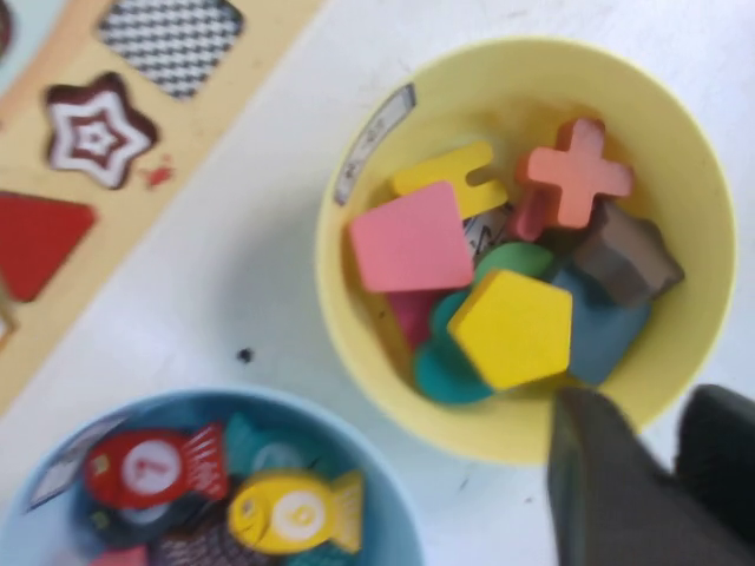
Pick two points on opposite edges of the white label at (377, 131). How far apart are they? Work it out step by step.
Physical span ≈ 3.8 cm
Endpoints: (332, 197), (412, 83)
Span in the image = √((412 − 332)² + (197 − 83)²) = 139 px
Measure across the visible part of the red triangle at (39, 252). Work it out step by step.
Physical span ≈ 3.1 cm
Endpoints: (32, 300), (48, 200)
Span in the image = √((48 − 32)² + (300 − 200)²) = 101 px
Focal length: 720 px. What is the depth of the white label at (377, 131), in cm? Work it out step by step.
Depth = focal length × physical span / span in the image = 720 × 3.8 / 139 = 19.7 cm
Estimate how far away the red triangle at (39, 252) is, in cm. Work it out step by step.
Depth = focal length × physical span / span in the image = 720 × 3.1 / 101 = 22.1 cm
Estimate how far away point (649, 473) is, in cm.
8.3
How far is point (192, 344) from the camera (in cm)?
24.2
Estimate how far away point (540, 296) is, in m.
0.210
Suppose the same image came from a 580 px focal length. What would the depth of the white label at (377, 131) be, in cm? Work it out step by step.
Depth = focal length × physical span / span in the image = 580 × 3.8 / 139 = 15.9 cm
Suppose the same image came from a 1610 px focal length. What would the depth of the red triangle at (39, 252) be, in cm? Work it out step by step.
Depth = focal length × physical span / span in the image = 1610 × 3.1 / 101 = 49.4 cm
